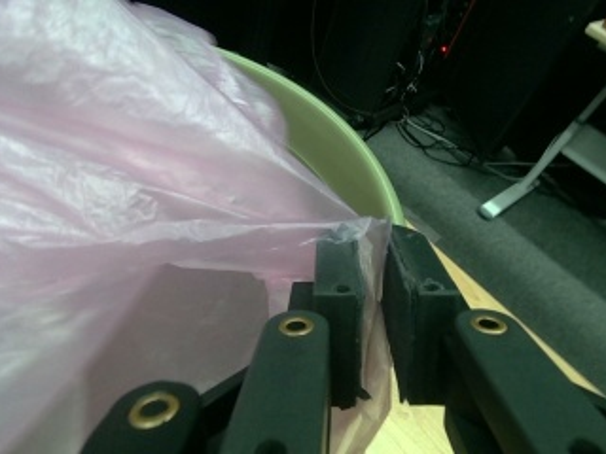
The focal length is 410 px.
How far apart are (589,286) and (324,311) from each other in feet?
5.824

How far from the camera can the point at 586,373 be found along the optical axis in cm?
120.5

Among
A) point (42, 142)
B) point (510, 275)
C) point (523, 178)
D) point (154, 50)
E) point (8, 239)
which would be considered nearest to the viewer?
point (8, 239)

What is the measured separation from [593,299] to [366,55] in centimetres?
122.9

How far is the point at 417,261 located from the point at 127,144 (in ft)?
0.351

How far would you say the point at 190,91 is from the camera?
15.8 cm

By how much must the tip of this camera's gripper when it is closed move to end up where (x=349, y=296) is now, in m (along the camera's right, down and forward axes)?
(-0.009, 0.006, -0.037)

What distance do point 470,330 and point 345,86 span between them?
1651mm

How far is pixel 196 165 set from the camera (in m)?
0.141

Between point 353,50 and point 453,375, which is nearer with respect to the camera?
point 453,375

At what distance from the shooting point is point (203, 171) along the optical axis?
140mm

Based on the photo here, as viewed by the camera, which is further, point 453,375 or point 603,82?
point 603,82

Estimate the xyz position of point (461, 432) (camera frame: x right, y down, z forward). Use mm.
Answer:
(25, 33, 64)

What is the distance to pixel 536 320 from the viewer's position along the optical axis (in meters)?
1.298

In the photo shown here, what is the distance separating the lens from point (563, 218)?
5.638ft

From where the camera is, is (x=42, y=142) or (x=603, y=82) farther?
(x=603, y=82)

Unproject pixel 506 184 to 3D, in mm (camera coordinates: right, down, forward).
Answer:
(916, -192, 1785)

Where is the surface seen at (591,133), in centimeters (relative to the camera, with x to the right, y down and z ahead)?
(113.2, -36.8, 152.6)

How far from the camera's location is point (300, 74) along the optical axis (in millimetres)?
1641

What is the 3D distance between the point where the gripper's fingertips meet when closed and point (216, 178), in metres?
0.058

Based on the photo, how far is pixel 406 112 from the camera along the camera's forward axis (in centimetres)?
185.6

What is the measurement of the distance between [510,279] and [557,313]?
18.8 centimetres

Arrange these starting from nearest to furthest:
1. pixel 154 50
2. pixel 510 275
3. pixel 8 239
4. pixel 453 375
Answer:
pixel 453 375
pixel 8 239
pixel 154 50
pixel 510 275

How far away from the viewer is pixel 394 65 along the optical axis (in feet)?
5.095

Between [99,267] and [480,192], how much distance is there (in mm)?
1781

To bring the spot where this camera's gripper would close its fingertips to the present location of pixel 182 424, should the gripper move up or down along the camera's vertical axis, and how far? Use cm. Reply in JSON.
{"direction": "down", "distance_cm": 1.8}

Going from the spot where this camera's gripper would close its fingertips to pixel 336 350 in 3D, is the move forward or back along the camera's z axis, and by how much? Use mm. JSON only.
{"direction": "back", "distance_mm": 36}
